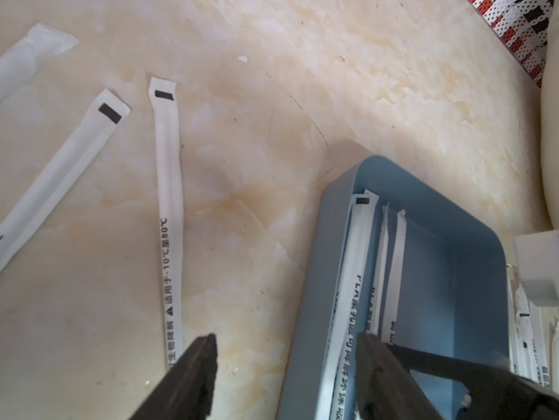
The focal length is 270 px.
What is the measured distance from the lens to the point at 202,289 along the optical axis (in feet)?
0.503

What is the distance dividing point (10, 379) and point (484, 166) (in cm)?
44.0

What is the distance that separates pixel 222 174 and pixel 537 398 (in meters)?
0.180

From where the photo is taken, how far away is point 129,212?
14.0cm

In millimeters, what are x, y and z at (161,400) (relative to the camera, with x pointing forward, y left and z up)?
(69, 28, -43)

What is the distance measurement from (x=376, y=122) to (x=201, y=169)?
16.8 centimetres

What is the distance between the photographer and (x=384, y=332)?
20.8 centimetres

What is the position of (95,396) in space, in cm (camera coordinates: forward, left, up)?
(12.5, 8.0, -7.5)

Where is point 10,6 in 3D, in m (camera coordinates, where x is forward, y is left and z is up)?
(0.126, 0.126, 0.090)

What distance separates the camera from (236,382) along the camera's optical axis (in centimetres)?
15.6

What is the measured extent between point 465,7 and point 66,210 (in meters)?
0.536

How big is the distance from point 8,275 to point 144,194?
60 millimetres

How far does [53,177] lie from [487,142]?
17.53 inches

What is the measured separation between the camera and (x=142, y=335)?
137 mm

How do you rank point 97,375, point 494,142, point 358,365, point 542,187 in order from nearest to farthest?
1. point 358,365
2. point 97,375
3. point 494,142
4. point 542,187

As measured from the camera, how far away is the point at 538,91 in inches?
19.30

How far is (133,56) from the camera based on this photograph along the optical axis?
0.151 m

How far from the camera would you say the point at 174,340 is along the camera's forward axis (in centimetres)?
14.3

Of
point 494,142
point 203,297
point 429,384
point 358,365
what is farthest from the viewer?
point 494,142

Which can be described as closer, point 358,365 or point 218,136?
point 358,365

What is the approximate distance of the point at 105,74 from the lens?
0.468ft

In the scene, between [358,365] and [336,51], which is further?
[336,51]

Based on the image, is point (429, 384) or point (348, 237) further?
point (429, 384)
